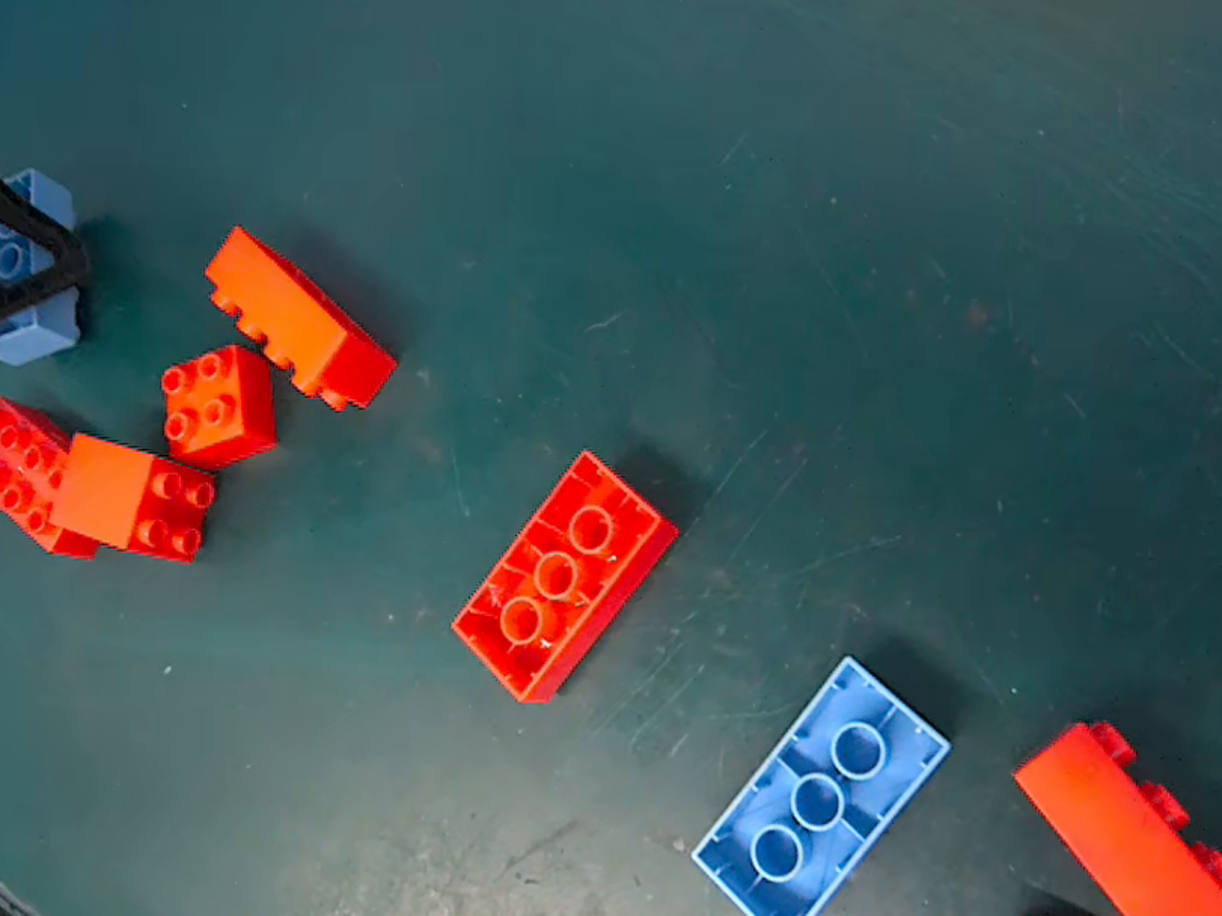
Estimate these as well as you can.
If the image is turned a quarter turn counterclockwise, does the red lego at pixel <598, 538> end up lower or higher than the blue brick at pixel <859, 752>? lower
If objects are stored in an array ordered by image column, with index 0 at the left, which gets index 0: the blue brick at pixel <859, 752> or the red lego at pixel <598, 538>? the red lego
